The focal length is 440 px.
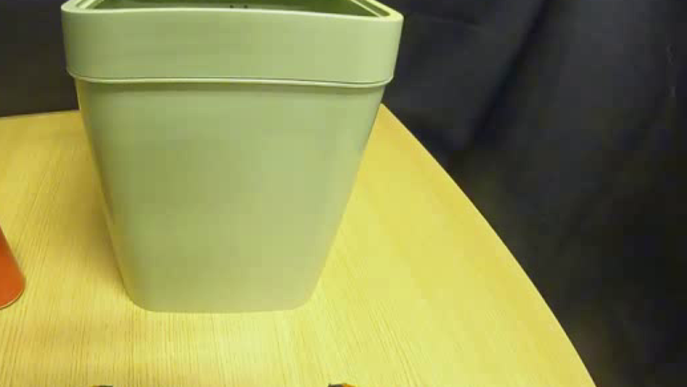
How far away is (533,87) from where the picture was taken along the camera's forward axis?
724 millimetres

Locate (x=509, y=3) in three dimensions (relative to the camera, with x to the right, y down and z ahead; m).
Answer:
(0.314, -0.364, 0.637)

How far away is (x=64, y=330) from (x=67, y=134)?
0.373m

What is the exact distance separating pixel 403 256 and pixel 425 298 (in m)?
0.063

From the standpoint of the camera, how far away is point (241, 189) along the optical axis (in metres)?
0.268

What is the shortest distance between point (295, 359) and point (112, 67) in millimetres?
286

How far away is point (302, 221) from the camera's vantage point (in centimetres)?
30.2

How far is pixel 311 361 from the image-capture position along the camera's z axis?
1.103 ft

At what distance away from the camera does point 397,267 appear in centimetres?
44.9

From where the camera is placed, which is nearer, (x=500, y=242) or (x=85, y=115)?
(x=85, y=115)

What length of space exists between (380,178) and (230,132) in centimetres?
35.9

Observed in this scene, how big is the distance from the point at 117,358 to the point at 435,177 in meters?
0.479

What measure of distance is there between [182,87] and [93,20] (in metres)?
0.062

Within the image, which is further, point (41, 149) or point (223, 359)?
point (41, 149)

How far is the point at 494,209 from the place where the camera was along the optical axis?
85.9 cm

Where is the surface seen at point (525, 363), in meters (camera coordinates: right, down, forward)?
(0.199, 0.184, 0.378)

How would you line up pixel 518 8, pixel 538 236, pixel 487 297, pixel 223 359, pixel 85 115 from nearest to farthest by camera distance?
pixel 85 115, pixel 223 359, pixel 487 297, pixel 518 8, pixel 538 236

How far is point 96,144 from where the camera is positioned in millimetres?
228

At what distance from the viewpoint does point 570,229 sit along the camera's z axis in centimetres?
74.4

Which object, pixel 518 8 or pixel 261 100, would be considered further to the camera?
pixel 518 8

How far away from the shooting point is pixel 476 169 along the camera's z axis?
86.9 centimetres

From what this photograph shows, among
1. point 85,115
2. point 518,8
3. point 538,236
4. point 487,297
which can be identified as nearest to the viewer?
point 85,115

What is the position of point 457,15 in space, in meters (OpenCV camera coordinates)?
(0.208, -0.325, 0.636)
